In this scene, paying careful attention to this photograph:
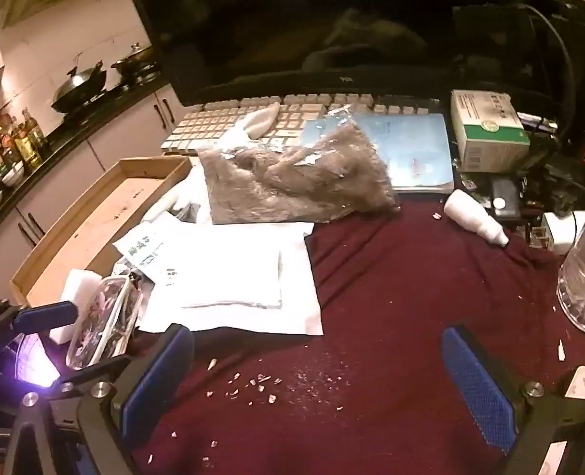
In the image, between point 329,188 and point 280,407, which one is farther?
point 329,188

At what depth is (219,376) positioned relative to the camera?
0.188 meters

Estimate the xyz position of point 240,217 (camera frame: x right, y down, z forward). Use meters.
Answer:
(-0.045, -0.017, 0.256)

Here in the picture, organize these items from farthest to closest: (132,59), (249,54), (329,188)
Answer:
(132,59)
(249,54)
(329,188)

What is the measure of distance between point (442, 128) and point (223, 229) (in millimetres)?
236

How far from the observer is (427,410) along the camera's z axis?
0.472 feet

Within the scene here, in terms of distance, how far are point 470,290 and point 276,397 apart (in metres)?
0.154

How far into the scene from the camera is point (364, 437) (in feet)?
0.471

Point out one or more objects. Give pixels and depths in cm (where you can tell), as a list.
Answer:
- monitor [321, 0]
- white pouch [244, 280]: 21.3 cm

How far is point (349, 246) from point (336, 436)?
0.144 meters

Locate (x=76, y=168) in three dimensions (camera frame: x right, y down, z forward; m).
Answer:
(-0.792, -0.246, 0.854)

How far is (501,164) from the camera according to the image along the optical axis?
21.3 cm

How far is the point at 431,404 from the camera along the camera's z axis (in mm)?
145

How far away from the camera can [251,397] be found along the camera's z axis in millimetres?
174

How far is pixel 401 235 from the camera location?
23.1cm

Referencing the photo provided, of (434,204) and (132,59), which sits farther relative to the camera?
(132,59)

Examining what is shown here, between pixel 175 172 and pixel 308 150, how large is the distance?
0.182 metres

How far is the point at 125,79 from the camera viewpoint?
1.116 meters
